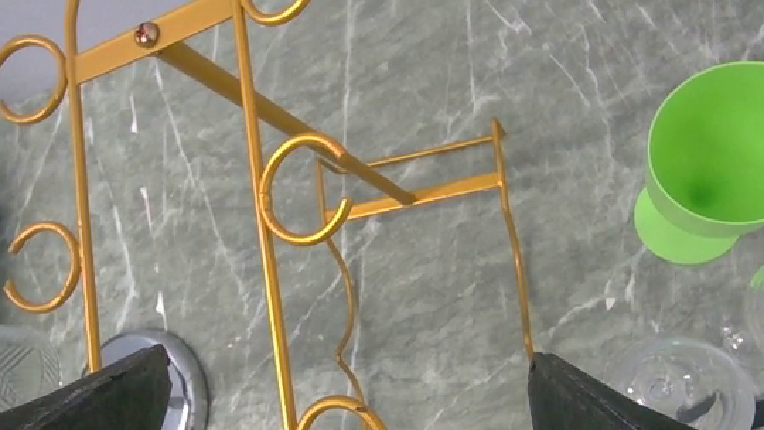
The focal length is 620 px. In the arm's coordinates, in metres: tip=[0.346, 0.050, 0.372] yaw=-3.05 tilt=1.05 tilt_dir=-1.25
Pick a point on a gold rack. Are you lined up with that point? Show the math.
Gold rack: pixel (143, 37)
Going straight down, the gripper lands at: (537, 366)
Error right in the picture ≈ -0.091 m
Error up in the picture ≈ 0.117 m
Picture right, in the arm's axes = (cos(yaw), sin(yaw)) = (cos(-3.05), sin(-3.05)) = (-0.996, -0.091)
Picture up, in the arm's axes = (-sin(yaw), cos(yaw)) = (0.091, -0.996)
Move = error right * picture right + error up * picture up = -0.091 * (-0.996, -0.091) + 0.117 * (0.091, -0.996) = (0.101, -0.108) m
Target = tip + move = (0.346, 0.050) + (0.101, -0.108) = (0.447, -0.058) m
Length of the move = sqrt(0.101^2 + (-0.108)^2) = 0.148 m
Lined up (within 0.02 m)? 0.148 >= 0.02, so no
